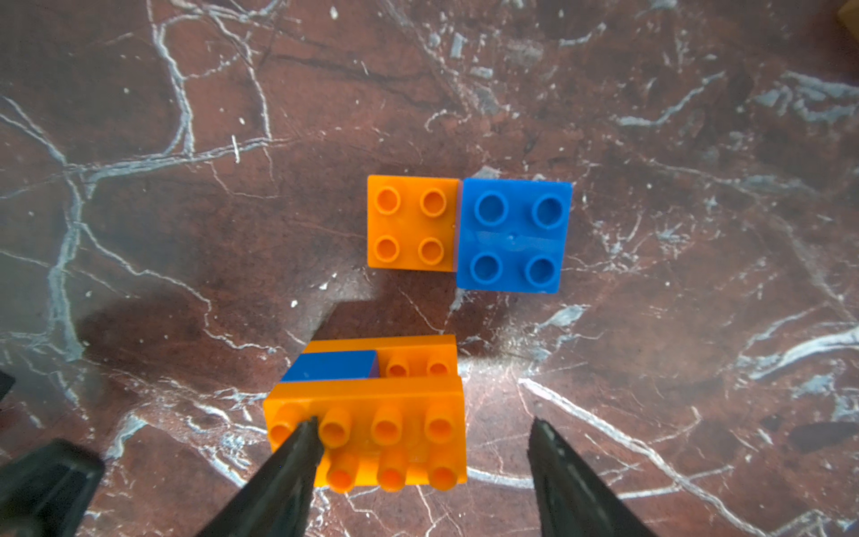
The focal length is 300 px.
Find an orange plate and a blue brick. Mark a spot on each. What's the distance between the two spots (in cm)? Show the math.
Orange plate: pixel (392, 424), depth ≈ 9.3 cm
Blue brick: pixel (514, 215), depth ≈ 8.9 cm
Offset in the image plane ≈ 7.0 cm
Depth offset = 9.3 - 8.9 = 0.4 cm
Straight-line distance = √(offset in the image plane² + depth offset²) = √(7.0² + 0.4²) = 7.0 cm
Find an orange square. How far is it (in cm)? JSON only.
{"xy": [410, 204], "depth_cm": 10.8}
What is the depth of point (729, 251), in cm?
11.8
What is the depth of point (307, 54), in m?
0.108
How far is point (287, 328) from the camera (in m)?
0.132
